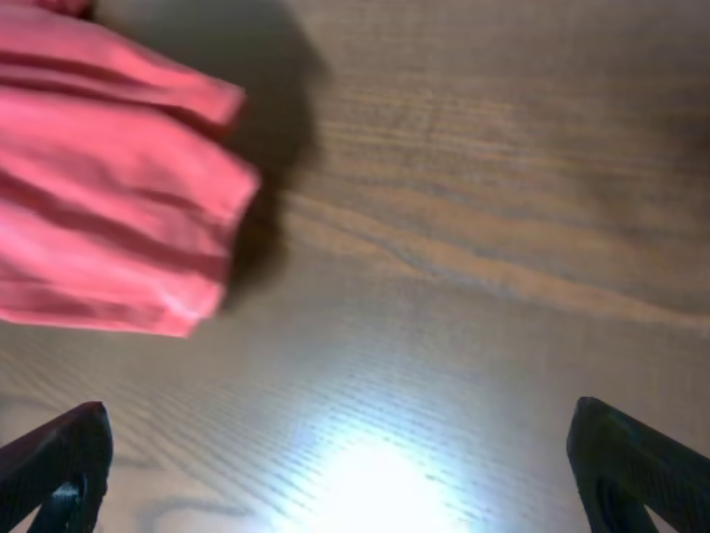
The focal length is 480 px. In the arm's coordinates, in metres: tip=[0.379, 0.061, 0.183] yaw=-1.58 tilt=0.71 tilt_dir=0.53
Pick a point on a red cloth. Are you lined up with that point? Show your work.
Red cloth: pixel (59, 197)
Spot straight below the gripper: (476, 379)
Gap right in the image: about -0.203 m
Gap up in the image: about 0.097 m
Image right, in the arm's axes = (cos(yaw), sin(yaw)) = (cos(-1.58), sin(-1.58)) = (-0.009, -1.000)
Image up, in the arm's axes = (-sin(yaw), cos(yaw)) = (1.000, -0.009)
Move = gap right * image right + gap up * image up = -0.203 * (-0.009, -1.000) + 0.097 * (1.000, -0.009) = (0.099, 0.202) m
New position = tip + move = (0.379, 0.061) + (0.099, 0.202) = (0.478, 0.263) m
Length of the move = sqrt(0.099^2 + 0.202^2) = 0.225 m
Lined up (within 0.02 m)? 0.225 >= 0.02, so no
